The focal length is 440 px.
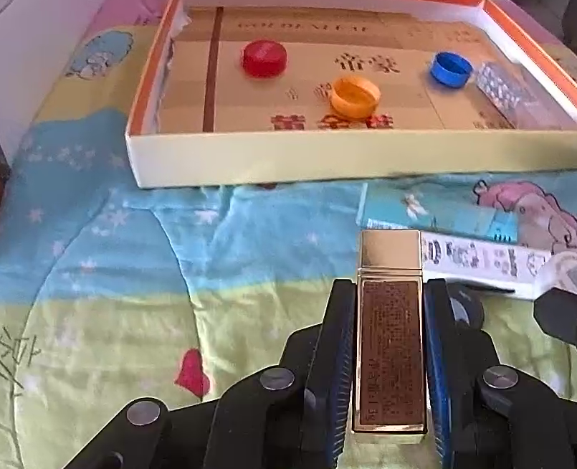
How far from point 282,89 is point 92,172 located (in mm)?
130

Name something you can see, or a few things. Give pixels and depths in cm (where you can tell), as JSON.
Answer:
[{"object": "cartoon quilt", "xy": [129, 261], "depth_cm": 19.4}, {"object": "orange-rimmed tray", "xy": [373, 160], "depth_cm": 22.4}, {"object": "blue cap", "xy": [451, 69], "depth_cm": 30.5}, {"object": "red cap", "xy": [265, 58], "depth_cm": 27.3}, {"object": "orange cap", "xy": [356, 97], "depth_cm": 27.3}, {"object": "clear plastic case", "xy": [505, 89]}]

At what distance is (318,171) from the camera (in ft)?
0.739

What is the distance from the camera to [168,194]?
0.220 m

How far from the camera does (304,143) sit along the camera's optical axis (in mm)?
208

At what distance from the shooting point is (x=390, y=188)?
219 mm

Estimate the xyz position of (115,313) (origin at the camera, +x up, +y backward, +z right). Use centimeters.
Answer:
(-3.4, -17.7, -7.5)

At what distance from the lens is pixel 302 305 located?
0.185 metres

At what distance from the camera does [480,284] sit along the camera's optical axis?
184mm

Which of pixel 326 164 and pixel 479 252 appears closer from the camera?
pixel 479 252

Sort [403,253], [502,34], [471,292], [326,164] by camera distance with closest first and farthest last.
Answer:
[403,253]
[471,292]
[326,164]
[502,34]

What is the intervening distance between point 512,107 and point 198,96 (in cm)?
21.1

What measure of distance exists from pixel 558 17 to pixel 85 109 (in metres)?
2.426

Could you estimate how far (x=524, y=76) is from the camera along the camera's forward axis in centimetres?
31.8

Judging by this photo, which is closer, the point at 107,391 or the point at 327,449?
the point at 327,449

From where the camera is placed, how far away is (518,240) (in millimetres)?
210

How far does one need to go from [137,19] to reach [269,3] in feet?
0.399

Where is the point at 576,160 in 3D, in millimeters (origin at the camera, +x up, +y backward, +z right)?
(45, -242, 187)
